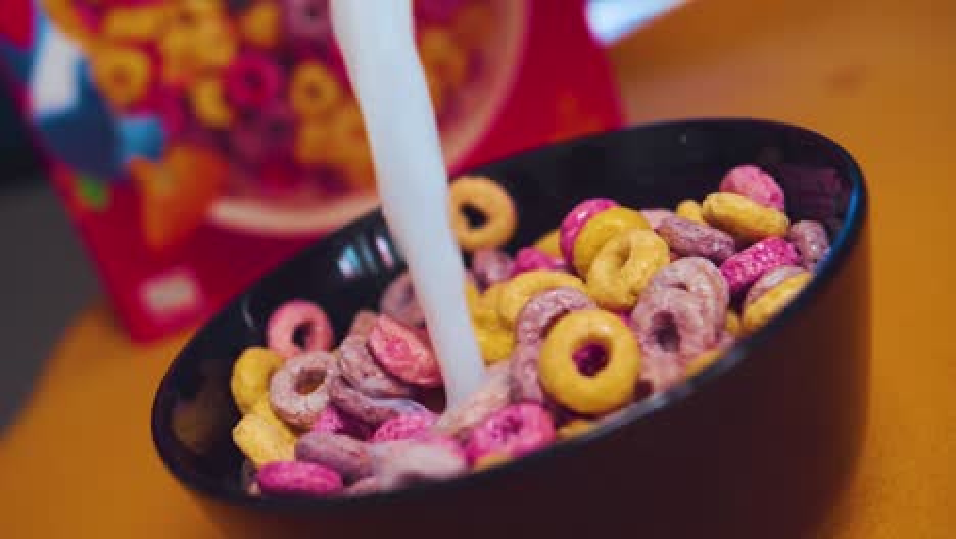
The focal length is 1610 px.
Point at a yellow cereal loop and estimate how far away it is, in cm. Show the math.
Position in the image: (605, 378)
Edges: (581, 311), (599, 413)
Apparent size = √((599 - 581)² + (413 - 311)²) = 104 px
True size ≈ 1.7 cm
Distance = focal length × true size / apparent size = 1610 × 1.7 / 104 = 26.3 cm
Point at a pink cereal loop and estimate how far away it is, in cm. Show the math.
Position in the image: (511, 431)
Edges: (466, 448), (552, 421)
Apparent size = √((552 - 466)² + (448 - 421)²) = 90 px
True size ≈ 1.4 cm
Distance = focal length × true size / apparent size = 1610 × 1.4 / 90 = 25.0 cm
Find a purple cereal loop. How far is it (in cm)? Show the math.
Position in the image: (297, 478)
Edges: (256, 476), (340, 480)
Apparent size = √((340 - 256)² + (480 - 476)²) = 84 px
True size ≈ 1.3 cm
Distance = focal length × true size / apparent size = 1610 × 1.3 / 84 = 24.9 cm
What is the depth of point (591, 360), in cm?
26.8
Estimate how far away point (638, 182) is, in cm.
33.4
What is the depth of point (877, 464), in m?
0.293
